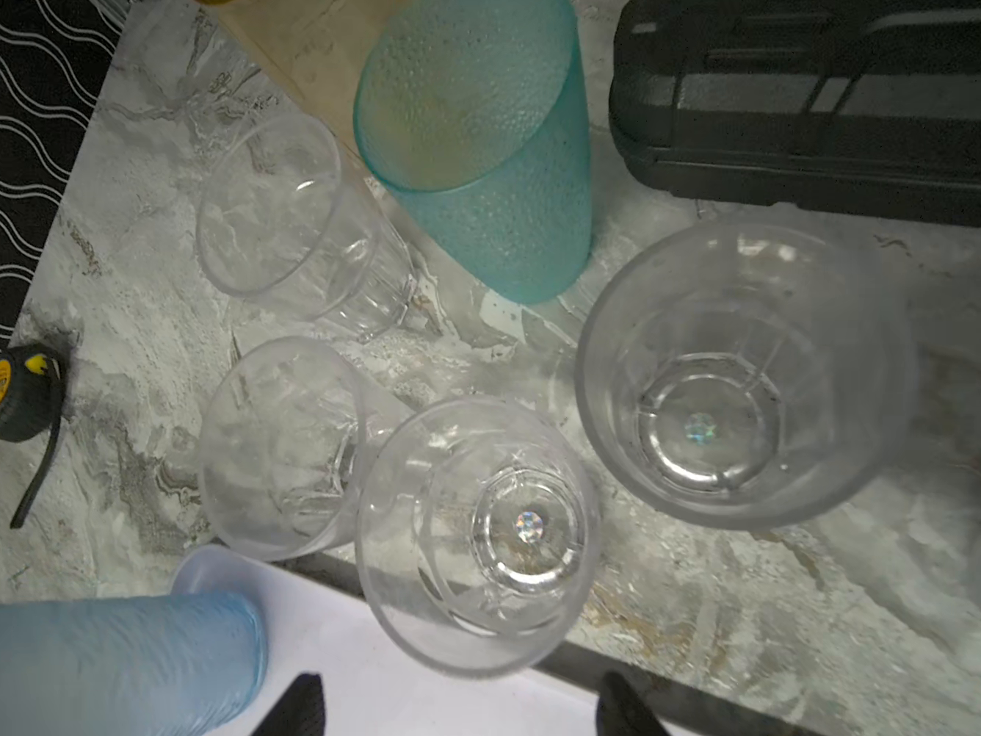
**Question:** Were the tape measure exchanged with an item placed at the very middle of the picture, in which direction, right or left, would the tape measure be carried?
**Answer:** right

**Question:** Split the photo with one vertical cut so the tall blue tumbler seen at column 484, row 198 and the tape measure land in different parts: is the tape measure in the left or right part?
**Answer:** left

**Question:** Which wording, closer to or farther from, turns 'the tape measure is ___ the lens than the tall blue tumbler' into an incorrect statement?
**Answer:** closer to

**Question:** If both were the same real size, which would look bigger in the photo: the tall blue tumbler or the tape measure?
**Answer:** the tall blue tumbler

